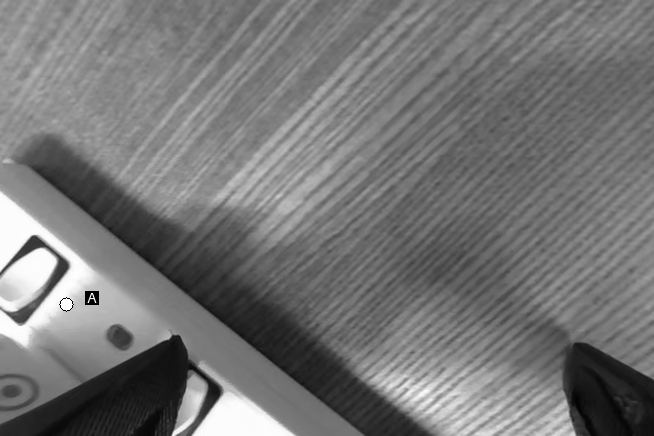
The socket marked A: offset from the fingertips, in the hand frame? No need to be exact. 8 centimeters to the left, 1 centimeter up, 1 centimeter forward.
